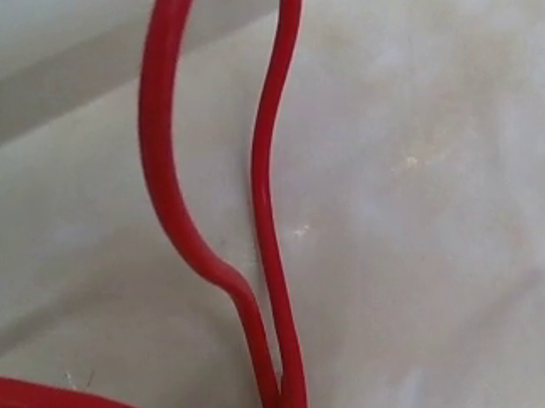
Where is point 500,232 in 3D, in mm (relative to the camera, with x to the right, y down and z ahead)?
(37, 5, 108)

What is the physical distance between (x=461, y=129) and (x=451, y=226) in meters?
0.016

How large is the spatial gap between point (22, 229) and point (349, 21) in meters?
0.059

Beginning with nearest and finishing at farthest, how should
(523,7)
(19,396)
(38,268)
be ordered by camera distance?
1. (19,396)
2. (38,268)
3. (523,7)

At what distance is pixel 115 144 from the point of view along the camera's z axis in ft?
0.314

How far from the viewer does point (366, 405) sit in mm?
98

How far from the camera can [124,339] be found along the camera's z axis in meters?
0.092

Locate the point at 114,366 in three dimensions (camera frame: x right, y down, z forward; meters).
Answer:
(-0.022, 0.022, 0.091)

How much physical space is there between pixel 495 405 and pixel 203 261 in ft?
0.175

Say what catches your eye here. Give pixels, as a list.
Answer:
- red cable [161,92]

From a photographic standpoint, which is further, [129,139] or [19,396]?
[129,139]

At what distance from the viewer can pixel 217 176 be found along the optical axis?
0.098m

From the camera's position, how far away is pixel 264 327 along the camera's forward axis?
0.097m

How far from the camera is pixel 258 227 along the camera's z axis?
9.8cm

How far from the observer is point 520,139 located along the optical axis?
0.364 ft

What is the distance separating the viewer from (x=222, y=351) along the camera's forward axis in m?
0.095

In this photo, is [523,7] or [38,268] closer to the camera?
[38,268]
